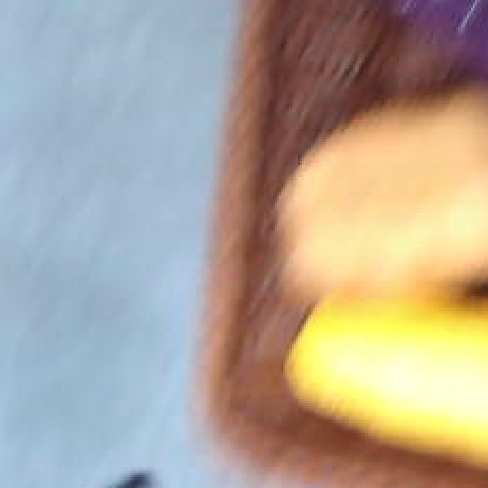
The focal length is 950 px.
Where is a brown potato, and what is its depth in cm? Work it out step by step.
Position in the image: (427, 197)
Opposite edges: (400, 104), (436, 291)
Size in pixels = √((436 - 400)² + (291 - 104)²) = 190 px
Actual size ≈ 5.8 cm
Depth = focal length × actual size / size in pixels = 950 × 5.8 / 190 = 29.0 cm
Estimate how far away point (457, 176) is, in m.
0.28
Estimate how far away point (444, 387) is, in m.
0.30
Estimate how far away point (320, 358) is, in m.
0.32
